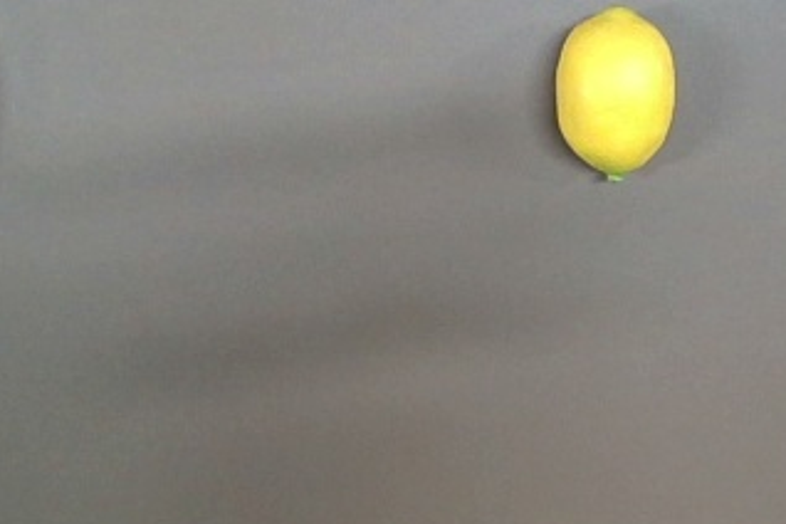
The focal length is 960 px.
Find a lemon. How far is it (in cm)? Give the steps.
Location: (614, 70)
Opposite edges: (615, 8), (615, 179)
Size in pixels = 179 − 8 = 171 px
True size ≈ 9.0 cm
Distance from the camera = focal length × true size ÷ size in pixels = 960 × 9.0 ÷ 171 = 50.5 cm
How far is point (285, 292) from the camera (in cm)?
58.4
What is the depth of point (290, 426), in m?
0.610
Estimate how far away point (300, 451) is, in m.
0.615
